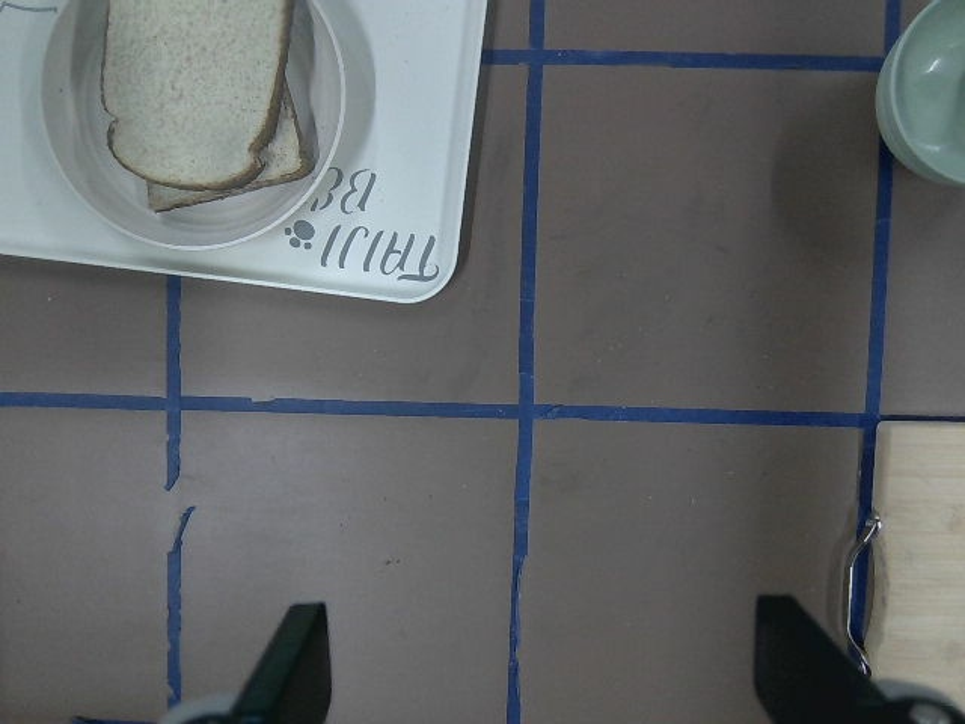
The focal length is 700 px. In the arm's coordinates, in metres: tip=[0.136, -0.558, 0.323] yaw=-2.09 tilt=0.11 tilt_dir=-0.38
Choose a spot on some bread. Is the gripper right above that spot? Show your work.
Bread: pixel (192, 76)
Where the gripper would land: (512, 443)
Offset right in the image ≈ -0.194 m
Offset up in the image ≈ 0.236 m
Image right, in the arm's axes = (cos(yaw), sin(yaw)) = (cos(-2.09), sin(-2.09)) = (-0.496, -0.868)
Image up, in the arm's axes = (-sin(yaw), cos(yaw)) = (0.868, -0.496)
Move = offset right × image right + offset up × image up = -0.194 × (-0.496, -0.868) + 0.236 × (0.868, -0.496) = (0.301, 0.051) m
New position = tip + move = (0.136, -0.558) + (0.301, 0.051) = (0.437, -0.507) m
Distance to move = √(0.301² + 0.051²) = 0.305 m
Lined up (within 0.02 m)? 0.305 ≥ 0.02, so no
